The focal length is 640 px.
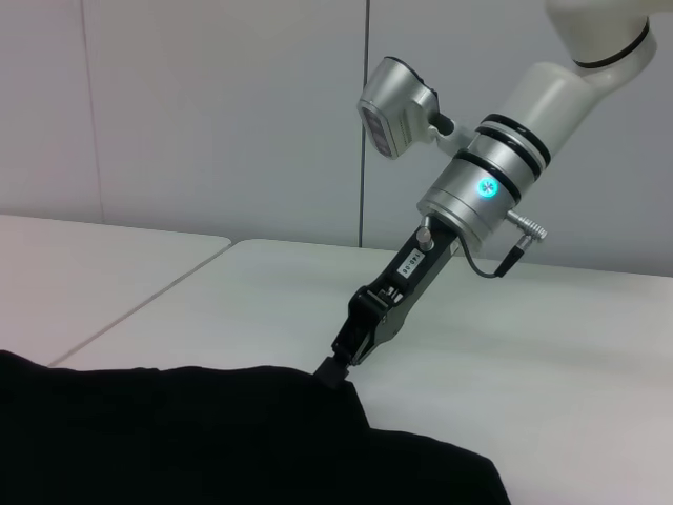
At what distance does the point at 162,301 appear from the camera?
2.109 feet

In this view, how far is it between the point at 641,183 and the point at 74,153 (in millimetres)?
725

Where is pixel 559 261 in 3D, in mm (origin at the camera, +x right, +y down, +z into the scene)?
(282, 7, 789)

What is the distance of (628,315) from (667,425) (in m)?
0.199

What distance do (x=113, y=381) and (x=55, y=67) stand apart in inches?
21.71

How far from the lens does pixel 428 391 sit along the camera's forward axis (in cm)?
48.1

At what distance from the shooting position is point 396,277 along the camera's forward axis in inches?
17.32

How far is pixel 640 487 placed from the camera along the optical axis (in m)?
0.379

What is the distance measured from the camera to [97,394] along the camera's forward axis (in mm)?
449

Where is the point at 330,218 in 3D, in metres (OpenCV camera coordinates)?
(0.002, -0.050, 0.840)

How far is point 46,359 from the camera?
0.524 metres

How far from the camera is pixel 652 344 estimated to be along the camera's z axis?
56.2 cm

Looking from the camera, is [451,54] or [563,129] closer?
[563,129]

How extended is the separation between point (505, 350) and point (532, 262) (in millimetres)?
279

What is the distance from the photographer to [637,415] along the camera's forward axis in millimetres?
453

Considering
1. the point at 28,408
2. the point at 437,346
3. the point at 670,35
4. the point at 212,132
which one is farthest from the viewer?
the point at 212,132

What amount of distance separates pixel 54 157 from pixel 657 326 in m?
0.772

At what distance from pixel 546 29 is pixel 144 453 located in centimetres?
60.3

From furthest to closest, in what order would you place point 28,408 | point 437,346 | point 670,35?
1. point 670,35
2. point 437,346
3. point 28,408

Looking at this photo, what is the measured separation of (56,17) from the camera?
82.4cm

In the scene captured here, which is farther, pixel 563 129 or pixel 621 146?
pixel 621 146

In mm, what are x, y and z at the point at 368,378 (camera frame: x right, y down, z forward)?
(31, 95, 499)
